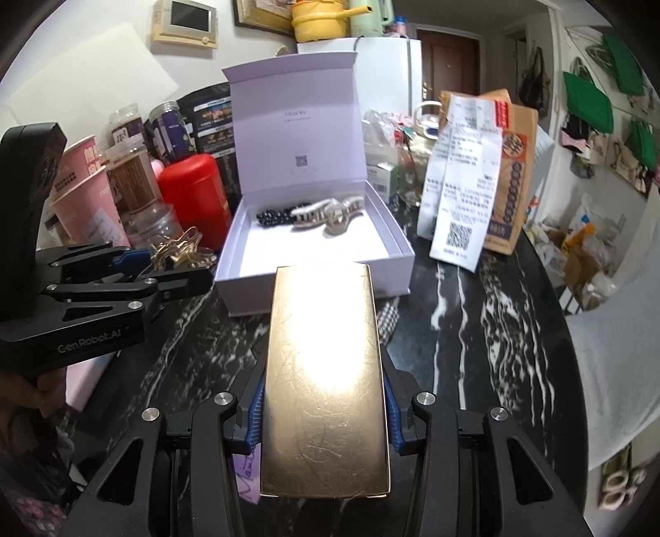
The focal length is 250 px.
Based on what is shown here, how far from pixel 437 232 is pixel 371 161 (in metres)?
0.22

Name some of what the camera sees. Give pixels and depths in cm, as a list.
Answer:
- gold box (326,372): 9.0 cm

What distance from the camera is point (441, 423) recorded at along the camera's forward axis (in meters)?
0.06

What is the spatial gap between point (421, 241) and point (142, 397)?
442 millimetres

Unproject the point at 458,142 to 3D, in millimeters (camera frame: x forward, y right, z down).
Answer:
(285, 189, -198)

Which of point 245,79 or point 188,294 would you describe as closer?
point 188,294

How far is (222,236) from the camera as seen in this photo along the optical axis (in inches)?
15.34

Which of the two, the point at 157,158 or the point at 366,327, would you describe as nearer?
the point at 366,327

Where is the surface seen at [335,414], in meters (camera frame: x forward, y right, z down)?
(0.081, 0.004, 0.046)

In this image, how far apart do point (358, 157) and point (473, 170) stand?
0.20m

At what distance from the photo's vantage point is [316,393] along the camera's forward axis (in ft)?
0.28

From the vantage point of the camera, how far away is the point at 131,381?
0.23m

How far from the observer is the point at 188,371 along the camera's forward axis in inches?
9.57

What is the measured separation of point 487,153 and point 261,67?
14.98 inches

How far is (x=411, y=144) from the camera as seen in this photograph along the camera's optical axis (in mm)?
465

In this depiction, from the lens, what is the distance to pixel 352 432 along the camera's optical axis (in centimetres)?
7.6

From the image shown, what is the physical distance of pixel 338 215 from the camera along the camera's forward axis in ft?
1.27

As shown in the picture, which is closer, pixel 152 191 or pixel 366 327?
pixel 366 327
